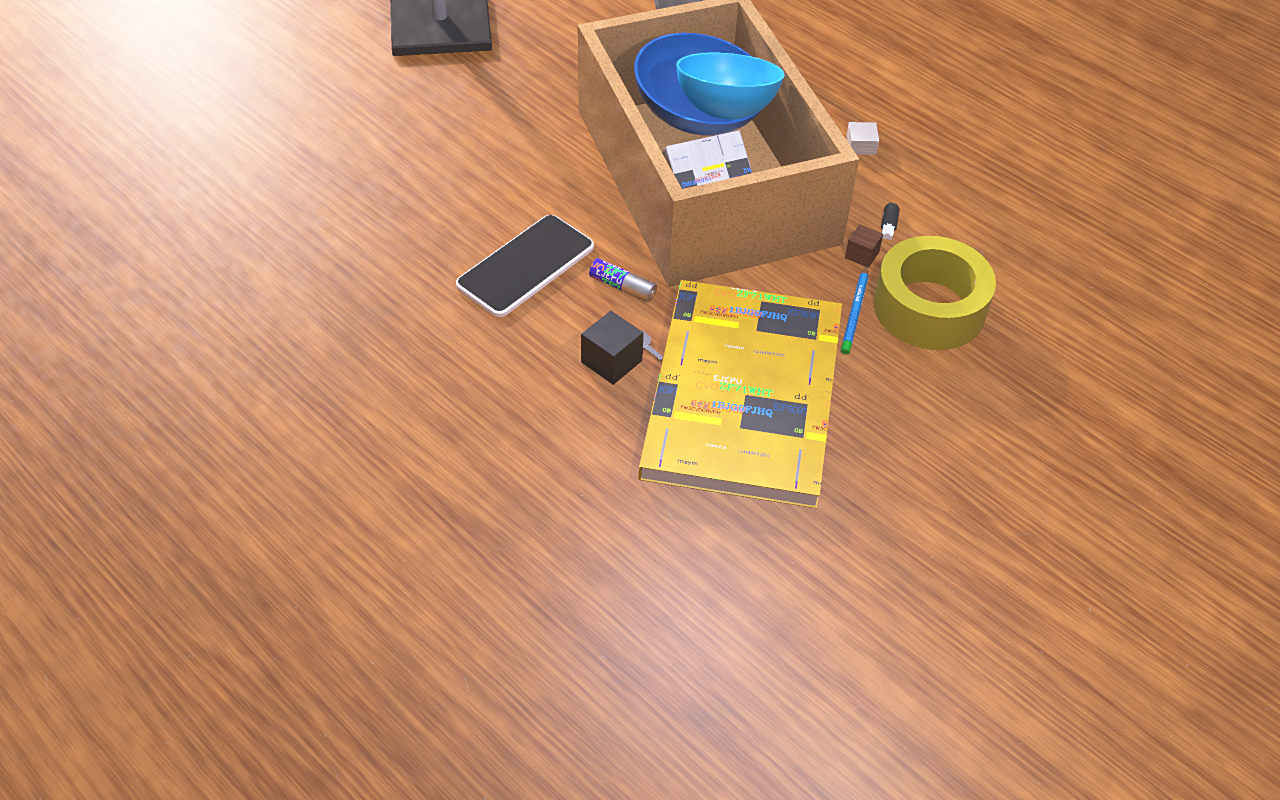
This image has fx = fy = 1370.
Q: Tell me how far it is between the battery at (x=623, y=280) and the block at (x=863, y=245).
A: 0.26m
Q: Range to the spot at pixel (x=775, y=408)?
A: 1.30m
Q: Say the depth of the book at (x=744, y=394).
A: 1.31m
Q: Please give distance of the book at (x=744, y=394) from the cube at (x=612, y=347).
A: 0.13m
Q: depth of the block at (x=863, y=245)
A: 1.43m
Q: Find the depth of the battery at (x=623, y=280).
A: 1.41m
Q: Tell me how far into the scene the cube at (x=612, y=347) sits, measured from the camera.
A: 1.31m
